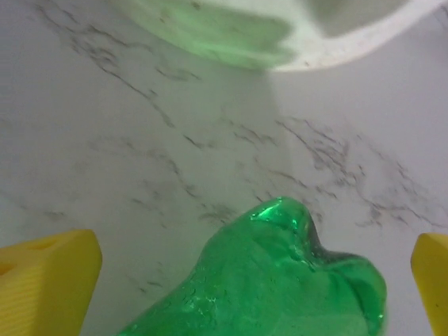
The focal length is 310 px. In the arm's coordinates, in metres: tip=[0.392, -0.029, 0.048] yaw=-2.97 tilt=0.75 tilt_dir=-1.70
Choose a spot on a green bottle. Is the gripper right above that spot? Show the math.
Green bottle: pixel (265, 284)
Where the gripper would land: (255, 248)
Gap right in the image ≈ 0.001 m
Gap up in the image ≈ -0.008 m
Image right, in the arm's axes = (cos(yaw), sin(yaw)) = (cos(-2.97), sin(-2.97)) = (-0.985, -0.171)
Image up, in the arm's axes = (-sin(yaw), cos(yaw)) = (0.171, -0.985)
Move = gap right × image right + gap up × image up = 0.001 × (-0.985, -0.171) + (-0.008) × (0.171, -0.985) = (-0.002, 0.008) m
New position = tip + move = (0.392, -0.029) + (-0.002, 0.008) = (0.390, -0.021) m
Distance to move = √((-0.002)² + 0.008²) = 0.008 m
Lined up (within 0.02 m)? 0.008 < 0.02, so yes
